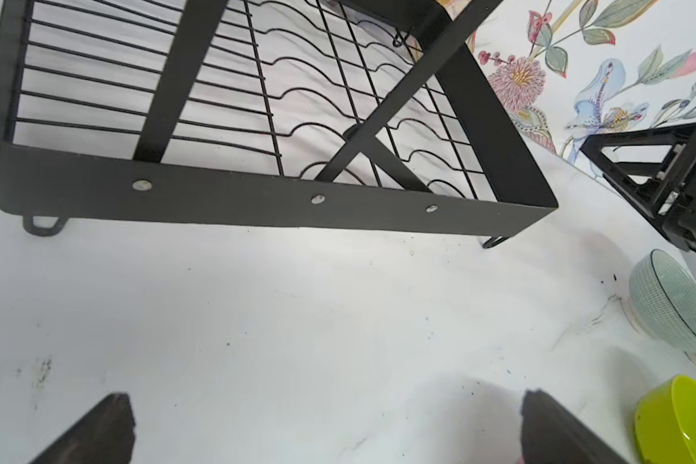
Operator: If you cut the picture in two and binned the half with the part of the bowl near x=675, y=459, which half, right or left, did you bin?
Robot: right
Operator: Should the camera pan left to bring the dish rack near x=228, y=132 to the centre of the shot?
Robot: yes
